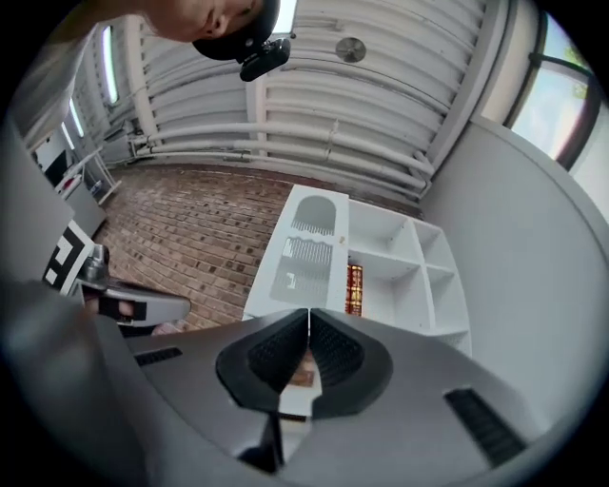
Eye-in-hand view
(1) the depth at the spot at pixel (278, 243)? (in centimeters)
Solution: 52.1 cm
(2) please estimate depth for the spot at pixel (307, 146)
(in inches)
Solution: 49.7 in
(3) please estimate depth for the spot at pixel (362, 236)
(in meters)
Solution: 0.914 m
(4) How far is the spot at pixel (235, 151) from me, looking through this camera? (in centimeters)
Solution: 124.7 cm
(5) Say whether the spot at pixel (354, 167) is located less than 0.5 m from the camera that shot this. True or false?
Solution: false
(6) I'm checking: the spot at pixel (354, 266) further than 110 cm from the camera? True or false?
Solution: false
